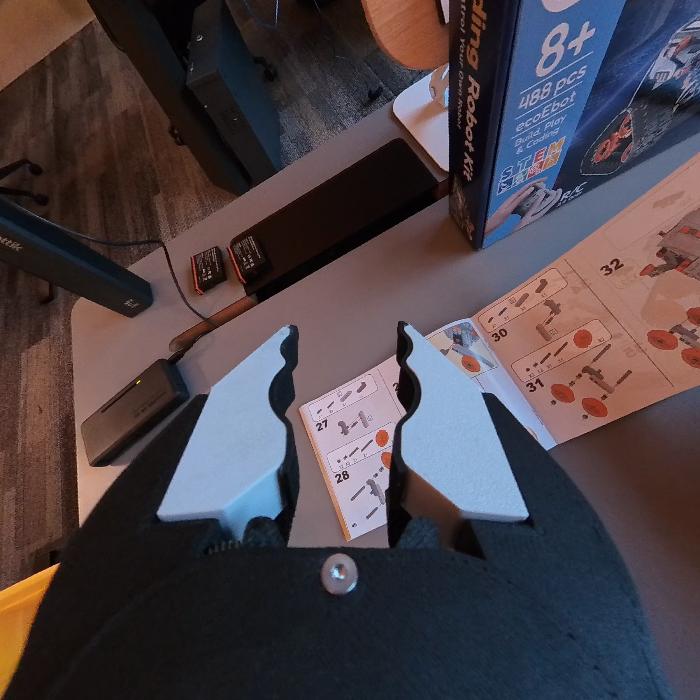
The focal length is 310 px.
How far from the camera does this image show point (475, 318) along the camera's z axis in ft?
0.94

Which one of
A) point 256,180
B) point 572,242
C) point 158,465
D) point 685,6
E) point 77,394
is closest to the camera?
point 158,465

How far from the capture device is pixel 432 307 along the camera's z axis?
0.31 m

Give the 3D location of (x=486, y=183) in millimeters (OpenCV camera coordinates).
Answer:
(101, -123, 233)

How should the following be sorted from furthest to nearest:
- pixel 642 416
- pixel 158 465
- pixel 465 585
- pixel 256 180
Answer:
1. pixel 256 180
2. pixel 642 416
3. pixel 158 465
4. pixel 465 585

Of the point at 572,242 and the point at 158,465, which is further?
the point at 572,242

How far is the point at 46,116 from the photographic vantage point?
2.52m

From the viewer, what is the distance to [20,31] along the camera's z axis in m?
3.40

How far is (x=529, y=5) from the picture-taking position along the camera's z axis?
14.4 centimetres

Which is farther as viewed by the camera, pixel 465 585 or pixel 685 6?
pixel 685 6

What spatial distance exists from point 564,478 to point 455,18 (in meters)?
0.24

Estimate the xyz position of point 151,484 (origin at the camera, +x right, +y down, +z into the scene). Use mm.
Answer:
(-43, 29, 68)

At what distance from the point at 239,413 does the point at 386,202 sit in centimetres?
34.1

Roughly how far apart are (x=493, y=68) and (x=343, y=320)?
8.53 inches

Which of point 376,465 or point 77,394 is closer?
point 376,465

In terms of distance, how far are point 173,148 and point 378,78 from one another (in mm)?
1215

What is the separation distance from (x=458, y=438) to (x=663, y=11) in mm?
263

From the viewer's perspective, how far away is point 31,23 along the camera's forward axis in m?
3.38

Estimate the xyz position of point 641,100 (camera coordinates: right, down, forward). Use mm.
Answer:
(201, -172, 219)

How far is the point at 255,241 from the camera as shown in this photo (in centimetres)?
38.9

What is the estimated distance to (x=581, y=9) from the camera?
15.4 cm

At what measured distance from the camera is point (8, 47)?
10.965 feet

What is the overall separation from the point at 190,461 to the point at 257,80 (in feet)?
6.17
